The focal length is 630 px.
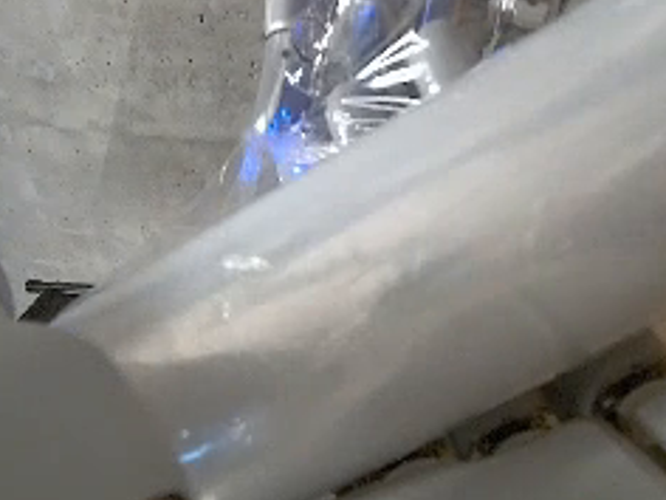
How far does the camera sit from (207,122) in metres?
1.04

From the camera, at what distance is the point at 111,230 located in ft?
3.96

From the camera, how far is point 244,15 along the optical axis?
3.063 feet

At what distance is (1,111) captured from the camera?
44.11 inches

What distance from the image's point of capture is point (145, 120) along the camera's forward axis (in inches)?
41.77

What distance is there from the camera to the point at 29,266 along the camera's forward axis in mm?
1316

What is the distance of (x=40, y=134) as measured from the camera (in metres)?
1.13
